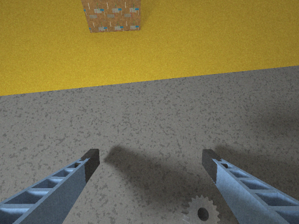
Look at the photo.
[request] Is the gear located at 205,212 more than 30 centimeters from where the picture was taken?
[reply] no
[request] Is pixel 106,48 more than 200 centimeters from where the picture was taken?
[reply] no
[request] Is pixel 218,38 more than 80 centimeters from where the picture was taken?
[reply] yes
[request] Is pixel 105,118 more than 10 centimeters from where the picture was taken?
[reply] yes
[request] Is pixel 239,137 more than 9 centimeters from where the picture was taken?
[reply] yes
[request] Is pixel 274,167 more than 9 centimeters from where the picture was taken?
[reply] yes
